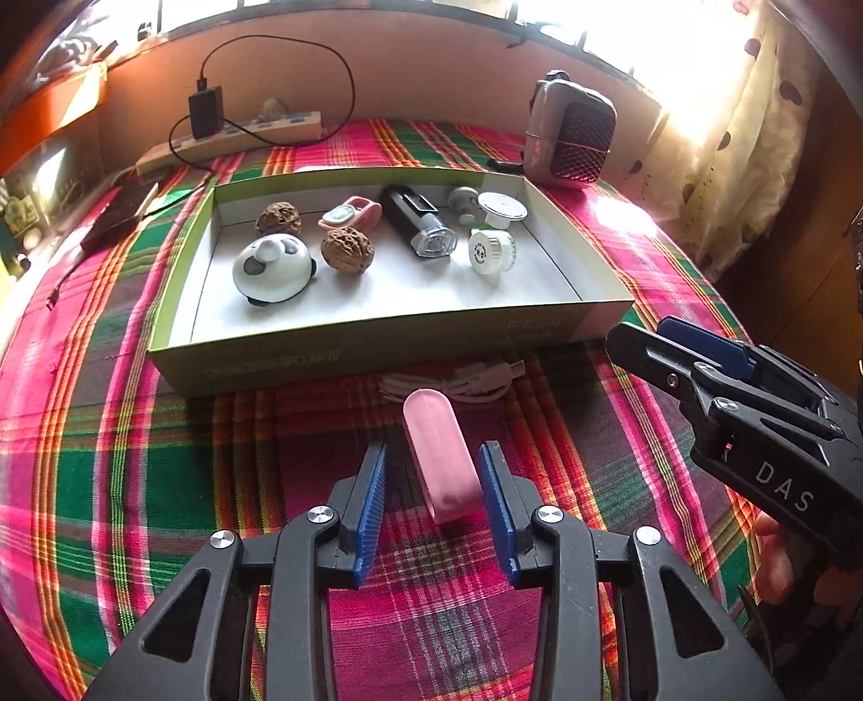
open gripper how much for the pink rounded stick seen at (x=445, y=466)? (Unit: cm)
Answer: Around 2 centimeters, I'd say.
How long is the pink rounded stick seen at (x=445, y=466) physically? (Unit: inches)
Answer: Estimated 2 inches.
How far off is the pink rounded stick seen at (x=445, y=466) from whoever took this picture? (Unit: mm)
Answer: Looks like 107 millimeters.
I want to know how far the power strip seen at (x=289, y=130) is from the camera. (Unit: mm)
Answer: 293 millimeters from the camera.
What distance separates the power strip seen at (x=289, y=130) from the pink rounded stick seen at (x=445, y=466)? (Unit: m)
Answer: About 0.40 meters, straight-line.
